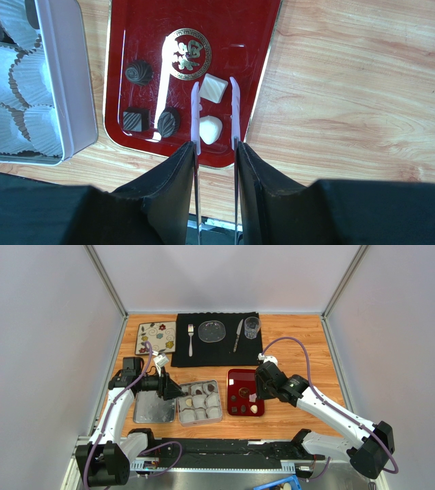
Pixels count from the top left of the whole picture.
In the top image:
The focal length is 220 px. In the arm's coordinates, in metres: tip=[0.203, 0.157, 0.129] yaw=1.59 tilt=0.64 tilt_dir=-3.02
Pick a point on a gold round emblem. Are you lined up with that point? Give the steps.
Gold round emblem: at (188, 53)
Going straight down, the gripper lands at: (222, 113)
Error right in the image ≈ -0.039 m
Error up in the image ≈ 0.068 m
Image right, in the arm's axes = (cos(yaw), sin(yaw)) = (cos(1.59), sin(1.59)) = (-0.019, 1.000)
Image up, in the arm's axes = (-sin(yaw), cos(yaw)) = (-1.000, -0.019)
Move = error right × image right + error up × image up = -0.039 × (-0.019, 1.000) + 0.068 × (-1.000, -0.019) = (-0.067, -0.040) m
Goal = tip + move = (0.203, 0.157) + (-0.067, -0.040) = (0.136, 0.117) m
Length of the move = √((-0.067)² + (-0.040)²) = 0.078 m
Lined up (within 0.02 m)? 0.078 ≥ 0.02, so no
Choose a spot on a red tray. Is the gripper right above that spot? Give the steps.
Red tray: at (240, 30)
Going straight down, the gripper lands at: (222, 113)
Error right in the image ≈ 0.019 m
Error up in the image ≈ 0.090 m
Image right, in the arm's axes = (cos(yaw), sin(yaw)) = (cos(1.59), sin(1.59)) = (-0.019, 1.000)
Image up, in the arm's axes = (-sin(yaw), cos(yaw)) = (-1.000, -0.019)
Move = error right × image right + error up × image up = 0.019 × (-0.019, 1.000) + 0.090 × (-1.000, -0.019) = (-0.090, 0.017) m
Goal = tip + move = (0.203, 0.157) + (-0.090, 0.017) = (0.113, 0.174) m
Length of the move = √((-0.090)² + 0.017²) = 0.092 m
Lined up (within 0.02 m)? 0.092 ≥ 0.02, so no
